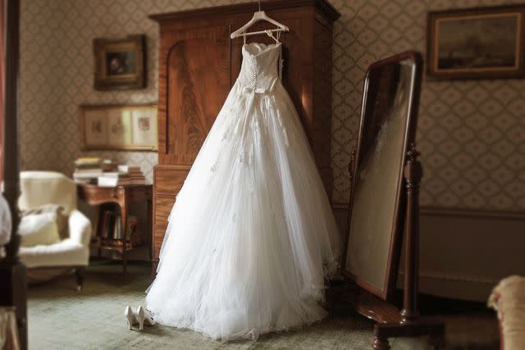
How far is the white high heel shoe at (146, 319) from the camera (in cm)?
232.0
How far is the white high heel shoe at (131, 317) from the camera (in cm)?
230.7
